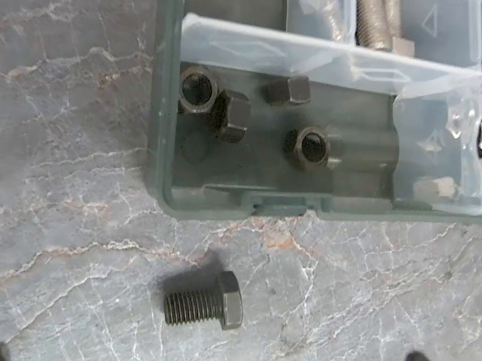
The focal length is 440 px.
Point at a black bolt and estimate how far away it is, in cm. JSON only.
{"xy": [204, 303], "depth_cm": 19.4}
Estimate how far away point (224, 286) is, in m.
0.195
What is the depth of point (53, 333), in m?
0.181
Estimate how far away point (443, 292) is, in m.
0.253
